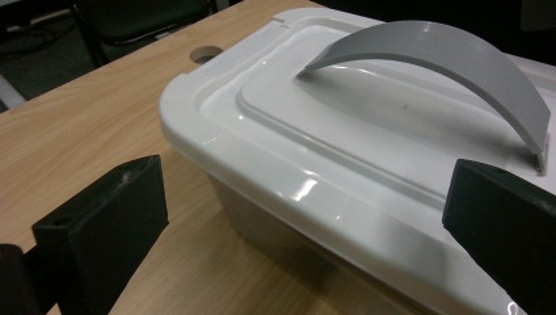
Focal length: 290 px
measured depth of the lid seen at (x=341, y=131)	5.5 in
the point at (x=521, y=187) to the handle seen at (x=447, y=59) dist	2.5 in
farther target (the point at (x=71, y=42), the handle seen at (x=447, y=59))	the point at (x=71, y=42)
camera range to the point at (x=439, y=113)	5.9 in
